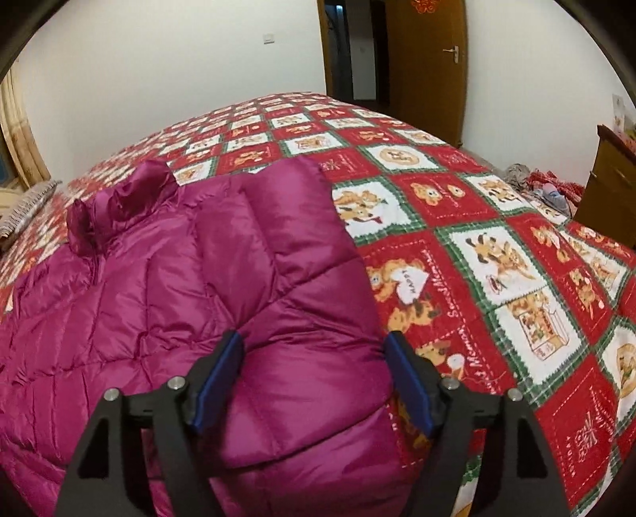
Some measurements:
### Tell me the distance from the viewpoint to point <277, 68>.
roughly 142.4 centimetres

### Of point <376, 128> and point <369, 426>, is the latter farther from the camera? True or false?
false

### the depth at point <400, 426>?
roughly 9.2 centimetres

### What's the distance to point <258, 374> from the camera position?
roughly 9.8 centimetres

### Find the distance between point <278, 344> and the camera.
roughly 10.6 centimetres

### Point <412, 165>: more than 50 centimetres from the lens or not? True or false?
false

